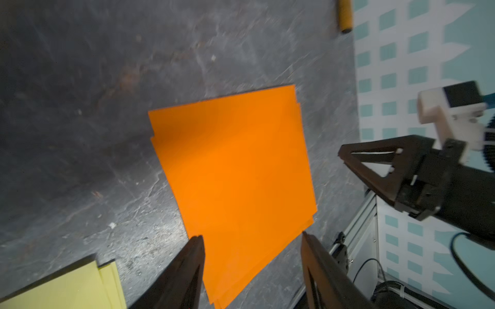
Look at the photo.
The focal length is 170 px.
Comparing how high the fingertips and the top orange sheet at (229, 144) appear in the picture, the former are lower.
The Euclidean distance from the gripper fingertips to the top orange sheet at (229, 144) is 11 centimeters.
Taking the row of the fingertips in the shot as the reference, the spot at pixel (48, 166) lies above it.
